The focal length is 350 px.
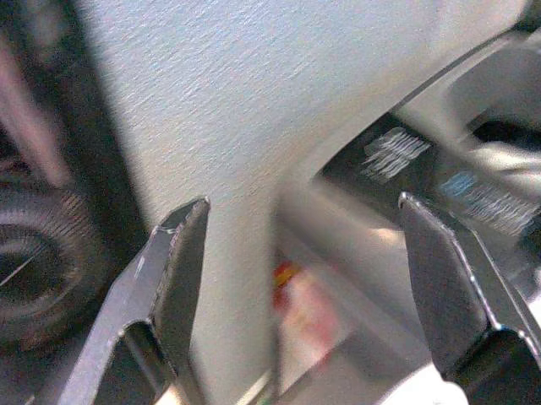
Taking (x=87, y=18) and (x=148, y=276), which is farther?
(x=87, y=18)

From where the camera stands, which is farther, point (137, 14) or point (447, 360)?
point (137, 14)

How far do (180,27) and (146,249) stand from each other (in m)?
0.261

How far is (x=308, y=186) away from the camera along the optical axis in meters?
0.248

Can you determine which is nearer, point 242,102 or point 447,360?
point 447,360

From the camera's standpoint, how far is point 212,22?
299 mm

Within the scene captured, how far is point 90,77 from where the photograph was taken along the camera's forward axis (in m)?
0.246

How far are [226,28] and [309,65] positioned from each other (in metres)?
0.127

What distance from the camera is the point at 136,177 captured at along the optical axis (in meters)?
0.328

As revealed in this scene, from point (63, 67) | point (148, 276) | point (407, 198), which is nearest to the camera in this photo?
point (148, 276)

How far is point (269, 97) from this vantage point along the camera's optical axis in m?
0.390

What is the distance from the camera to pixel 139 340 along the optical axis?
2.62 inches

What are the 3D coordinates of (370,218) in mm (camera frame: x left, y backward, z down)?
(-61, -218, 10)

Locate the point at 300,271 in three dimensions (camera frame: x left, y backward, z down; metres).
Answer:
(-0.021, -0.284, 0.058)

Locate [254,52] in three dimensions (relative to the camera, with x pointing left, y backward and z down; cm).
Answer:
(2.0, -34.7, -15.1)

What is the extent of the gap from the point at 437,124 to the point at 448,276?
224 millimetres

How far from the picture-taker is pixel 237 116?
37.7 cm

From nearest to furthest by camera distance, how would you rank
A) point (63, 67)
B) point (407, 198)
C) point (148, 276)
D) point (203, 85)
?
point (148, 276)
point (407, 198)
point (63, 67)
point (203, 85)

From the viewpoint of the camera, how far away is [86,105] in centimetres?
25.7

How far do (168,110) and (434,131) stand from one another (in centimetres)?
23.0

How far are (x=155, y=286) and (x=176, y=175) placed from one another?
0.305 meters

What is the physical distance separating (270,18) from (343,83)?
0.159m

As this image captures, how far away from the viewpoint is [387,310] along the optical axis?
21.9 cm
